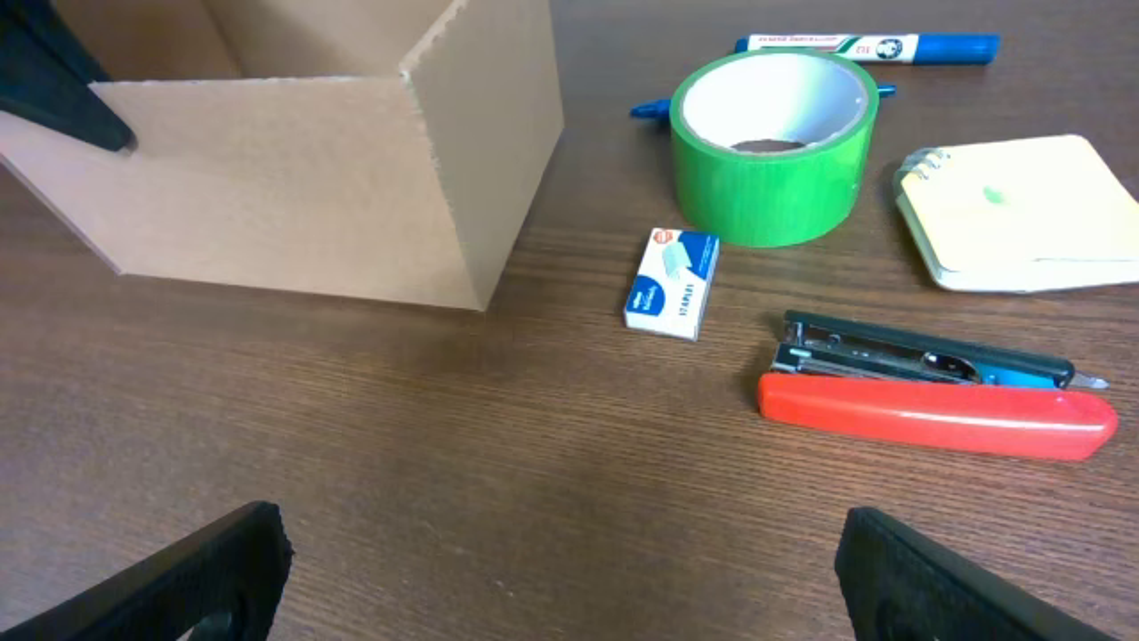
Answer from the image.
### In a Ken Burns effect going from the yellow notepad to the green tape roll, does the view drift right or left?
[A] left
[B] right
A

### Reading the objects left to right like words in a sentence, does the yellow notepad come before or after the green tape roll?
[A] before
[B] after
B

